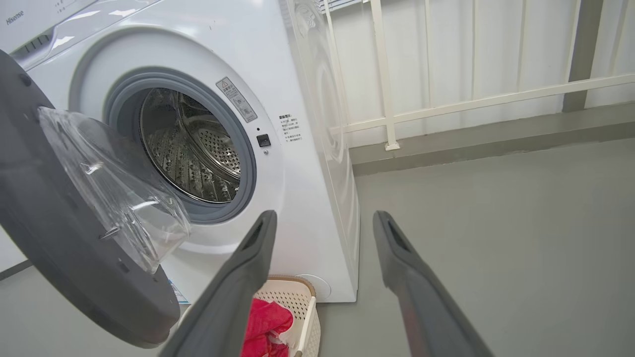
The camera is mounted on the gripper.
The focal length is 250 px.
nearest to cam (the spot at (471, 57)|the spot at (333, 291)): The spot at (333, 291).
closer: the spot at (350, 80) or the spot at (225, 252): The spot at (225, 252).
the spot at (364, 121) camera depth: 114 cm.
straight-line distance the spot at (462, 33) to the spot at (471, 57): 10 cm.
